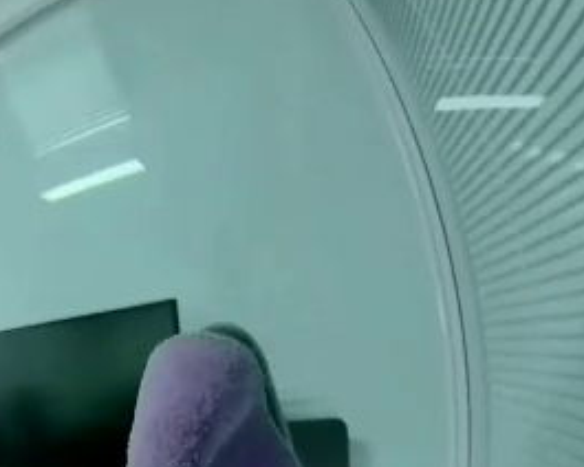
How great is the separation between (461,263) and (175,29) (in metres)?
0.896

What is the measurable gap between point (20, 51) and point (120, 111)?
0.607 m

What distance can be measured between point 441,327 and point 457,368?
3.23 inches

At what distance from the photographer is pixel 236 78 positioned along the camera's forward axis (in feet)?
2.688

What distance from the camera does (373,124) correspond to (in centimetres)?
76.7

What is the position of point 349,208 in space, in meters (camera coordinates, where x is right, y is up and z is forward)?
(0.113, 0.051, 0.714)

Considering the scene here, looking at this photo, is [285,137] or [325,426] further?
[285,137]

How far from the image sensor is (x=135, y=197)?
732 millimetres

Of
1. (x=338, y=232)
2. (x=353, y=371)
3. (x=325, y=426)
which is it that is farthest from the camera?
(x=338, y=232)

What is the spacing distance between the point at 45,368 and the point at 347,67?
90.8cm

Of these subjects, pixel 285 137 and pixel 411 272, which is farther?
pixel 285 137

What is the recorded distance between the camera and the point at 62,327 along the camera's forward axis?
0.465 meters

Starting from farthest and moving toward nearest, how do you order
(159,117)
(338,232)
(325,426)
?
(159,117)
(338,232)
(325,426)

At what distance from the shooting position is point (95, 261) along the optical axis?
0.685 m

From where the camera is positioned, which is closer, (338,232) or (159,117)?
(338,232)

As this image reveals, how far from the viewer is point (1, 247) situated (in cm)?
69.8

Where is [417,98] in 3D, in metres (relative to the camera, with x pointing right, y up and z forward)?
(0.271, 0.288, 0.753)

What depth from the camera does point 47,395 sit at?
42.4 cm

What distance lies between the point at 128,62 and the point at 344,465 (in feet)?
3.578

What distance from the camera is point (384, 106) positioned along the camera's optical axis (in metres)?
0.780

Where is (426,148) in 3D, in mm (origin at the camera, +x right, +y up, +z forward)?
(272, 174, 724)

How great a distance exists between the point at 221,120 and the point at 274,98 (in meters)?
0.129

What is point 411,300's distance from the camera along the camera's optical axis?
658mm
